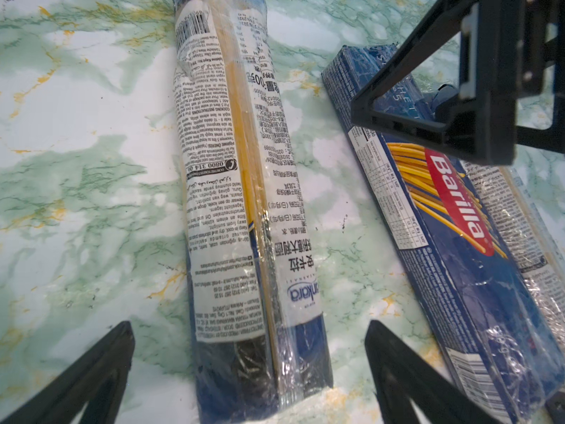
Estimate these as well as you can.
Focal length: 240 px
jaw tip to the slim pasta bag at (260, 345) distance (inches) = 1.3
